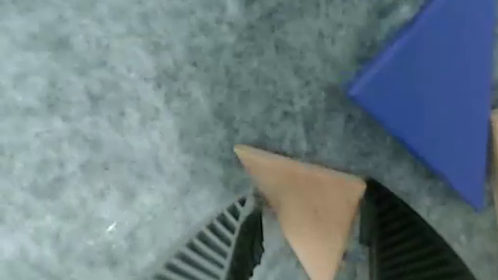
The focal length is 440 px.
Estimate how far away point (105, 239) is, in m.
0.128
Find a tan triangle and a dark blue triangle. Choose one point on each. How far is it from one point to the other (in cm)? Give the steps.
Tan triangle: at (314, 220), depth ≈ 12.0 cm
Dark blue triangle: at (443, 85), depth ≈ 10.8 cm
Difference in the image plane ≈ 4.7 cm
Depth difference = 12.0 - 10.8 = 1.2 cm
Distance = √(difference in the image plane² + depth difference²) = √(4.7² + 1.2²) = 4.9 cm
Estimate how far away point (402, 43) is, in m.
0.105
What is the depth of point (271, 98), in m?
0.115
